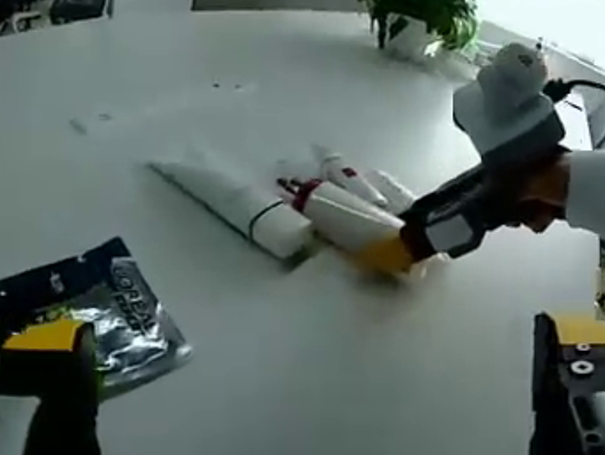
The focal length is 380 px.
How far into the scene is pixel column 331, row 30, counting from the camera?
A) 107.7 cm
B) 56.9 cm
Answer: A
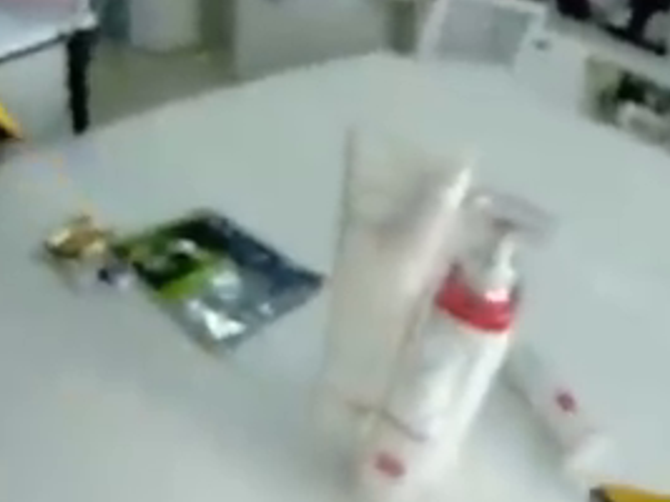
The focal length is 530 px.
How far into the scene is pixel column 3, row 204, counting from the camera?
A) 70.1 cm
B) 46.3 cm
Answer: B
